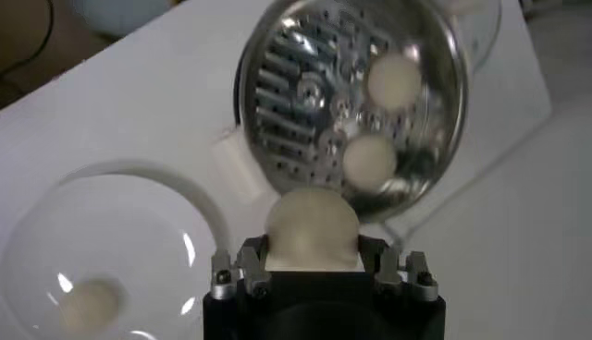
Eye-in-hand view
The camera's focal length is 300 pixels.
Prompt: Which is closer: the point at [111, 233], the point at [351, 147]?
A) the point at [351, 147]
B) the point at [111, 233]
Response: A)

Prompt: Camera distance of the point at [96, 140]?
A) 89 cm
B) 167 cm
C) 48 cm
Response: C)

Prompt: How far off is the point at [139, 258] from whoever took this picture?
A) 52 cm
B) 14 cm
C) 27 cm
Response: A)

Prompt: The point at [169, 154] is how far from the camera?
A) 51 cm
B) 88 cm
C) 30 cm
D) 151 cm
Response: A)

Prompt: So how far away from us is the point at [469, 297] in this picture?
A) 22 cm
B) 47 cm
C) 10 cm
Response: B)

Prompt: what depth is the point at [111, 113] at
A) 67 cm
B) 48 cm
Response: B)

